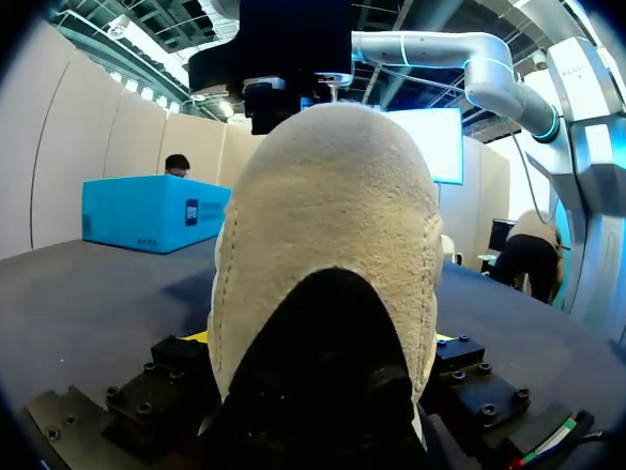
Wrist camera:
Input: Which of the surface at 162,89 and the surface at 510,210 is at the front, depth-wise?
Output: The surface at 510,210
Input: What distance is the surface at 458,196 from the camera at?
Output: 1.99 meters
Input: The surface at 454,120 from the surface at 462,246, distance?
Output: 1.35 meters
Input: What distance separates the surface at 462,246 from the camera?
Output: 2.07 meters
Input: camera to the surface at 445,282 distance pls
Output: 0.33 meters
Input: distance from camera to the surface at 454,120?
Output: 1.38 meters
